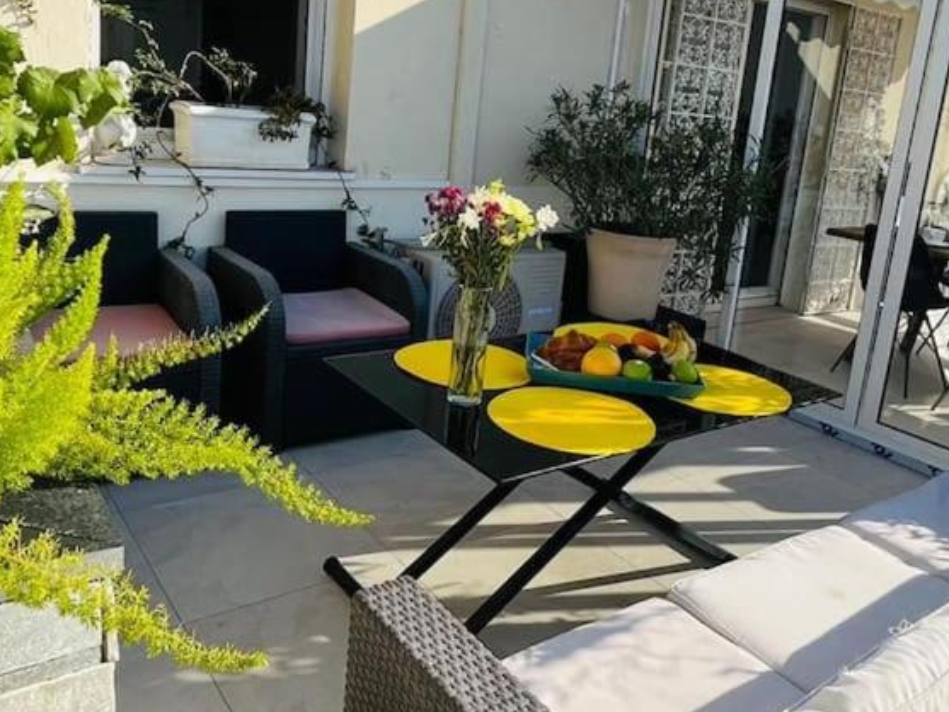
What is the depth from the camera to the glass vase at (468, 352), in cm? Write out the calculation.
Edges: (477, 287), (466, 403)
Real size parallel to the image plane: about 35.3 cm
Apparent size = sqrt((477 - 466)^2 + (403 - 287)^2) = 117 px
Focal length: about 840 px
Distance from the camera = focal length * real size / apparent size = 840 * 35.3 / 117 = 253.4 cm
